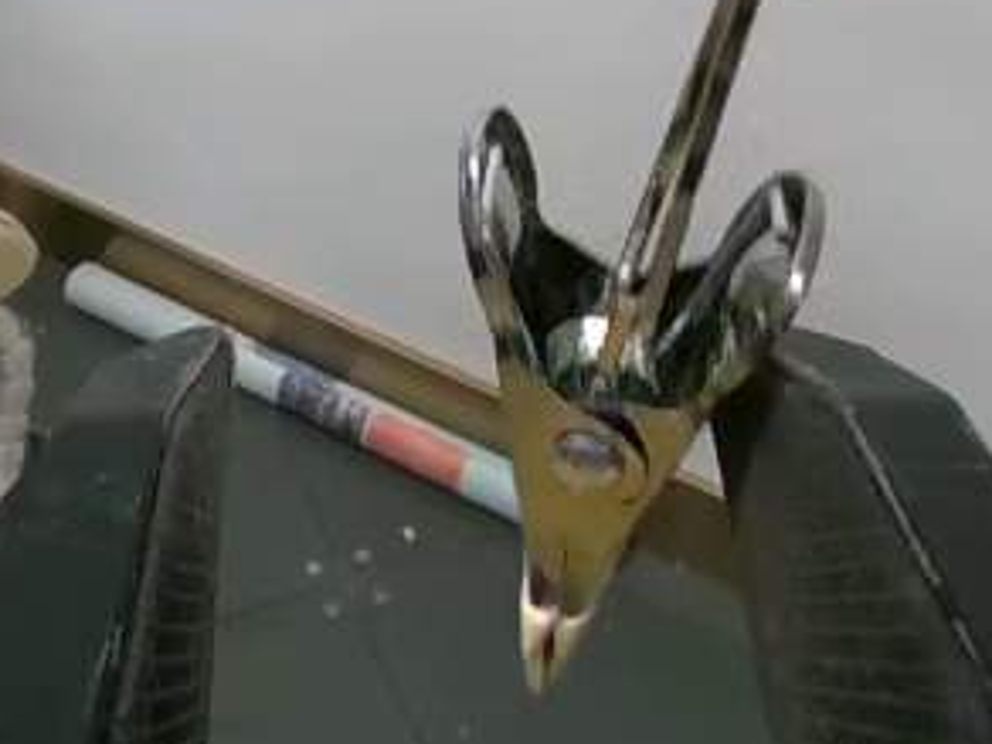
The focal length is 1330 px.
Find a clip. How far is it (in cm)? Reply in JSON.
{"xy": [616, 358], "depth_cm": 9.5}
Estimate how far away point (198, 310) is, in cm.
123.0
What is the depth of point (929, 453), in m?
0.076
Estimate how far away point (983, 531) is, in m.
0.070
